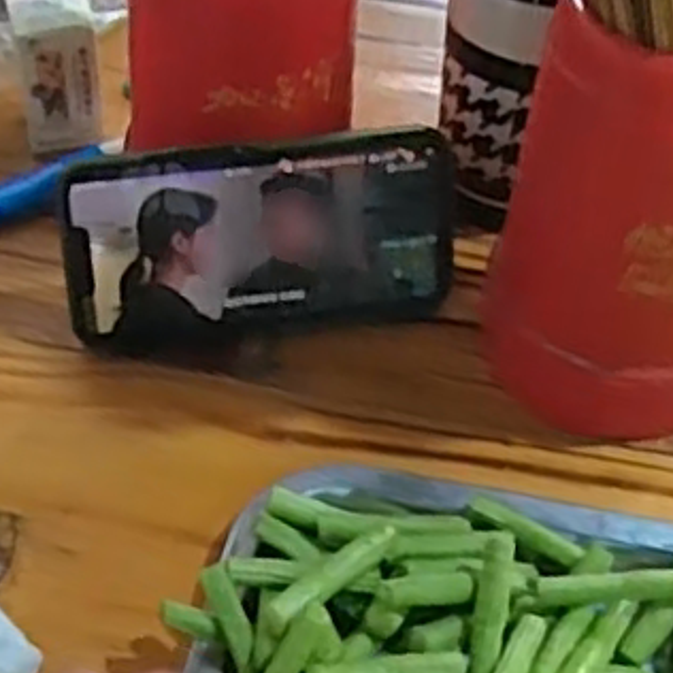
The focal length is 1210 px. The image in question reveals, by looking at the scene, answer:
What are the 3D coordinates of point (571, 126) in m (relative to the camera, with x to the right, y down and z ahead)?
(0.073, -0.065, 0.379)

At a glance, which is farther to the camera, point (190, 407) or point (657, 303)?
point (190, 407)

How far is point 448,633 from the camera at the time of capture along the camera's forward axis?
14.30 inches

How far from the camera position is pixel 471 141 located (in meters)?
0.496

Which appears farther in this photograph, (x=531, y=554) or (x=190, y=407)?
(x=190, y=407)

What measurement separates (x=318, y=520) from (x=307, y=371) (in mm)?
94

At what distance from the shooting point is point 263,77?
43.1 cm

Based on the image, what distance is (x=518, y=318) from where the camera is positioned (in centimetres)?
42.7

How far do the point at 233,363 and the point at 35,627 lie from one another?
0.436 ft

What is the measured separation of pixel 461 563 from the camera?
1.242 ft

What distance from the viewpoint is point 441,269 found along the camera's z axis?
474mm

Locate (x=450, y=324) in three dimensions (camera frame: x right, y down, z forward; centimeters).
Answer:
(4.5, -0.5, 48.3)

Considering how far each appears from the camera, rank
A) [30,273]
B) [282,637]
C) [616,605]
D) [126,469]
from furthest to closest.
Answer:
[30,273]
[126,469]
[616,605]
[282,637]

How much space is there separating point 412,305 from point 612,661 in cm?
16.2

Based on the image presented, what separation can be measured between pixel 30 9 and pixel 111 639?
275 mm

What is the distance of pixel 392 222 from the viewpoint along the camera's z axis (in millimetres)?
463

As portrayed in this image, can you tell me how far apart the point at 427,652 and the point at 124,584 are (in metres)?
0.104

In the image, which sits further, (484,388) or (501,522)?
(484,388)

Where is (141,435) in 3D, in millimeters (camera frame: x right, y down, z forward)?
(-71, 36, 437)

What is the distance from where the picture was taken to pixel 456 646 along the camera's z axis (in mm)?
360

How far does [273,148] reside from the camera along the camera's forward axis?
444mm

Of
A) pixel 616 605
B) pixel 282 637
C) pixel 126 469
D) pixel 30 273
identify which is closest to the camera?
pixel 282 637
